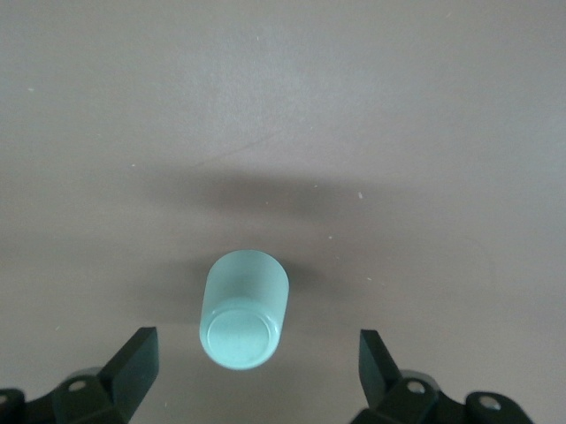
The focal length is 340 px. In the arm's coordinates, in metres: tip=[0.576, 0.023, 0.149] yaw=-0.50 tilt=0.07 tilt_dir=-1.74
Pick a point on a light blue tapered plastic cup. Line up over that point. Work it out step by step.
Light blue tapered plastic cup: at (246, 291)
Spot straight below the gripper: (267, 249)
Gap right in the picture ≈ -0.015 m
Gap up in the picture ≈ -0.012 m
Picture right, in the arm's axes = (cos(yaw), sin(yaw)) = (cos(-0.50), sin(-0.50)) = (0.878, -0.479)
Picture up, in the arm's axes = (-sin(yaw), cos(yaw)) = (0.479, 0.878)
Move = gap right × picture right + gap up × picture up = -0.015 × (0.878, -0.479) + (-0.012) × (0.479, 0.878) = (-0.019, -0.003) m
Goal = tip + move = (0.576, 0.023) + (-0.019, -0.003) = (0.557, 0.020) m
Length of the move = √((-0.019)² + (-0.003)²) = 0.019 m
Lined up to begin with (within 0.02 m)? 0.019 < 0.02, so yes
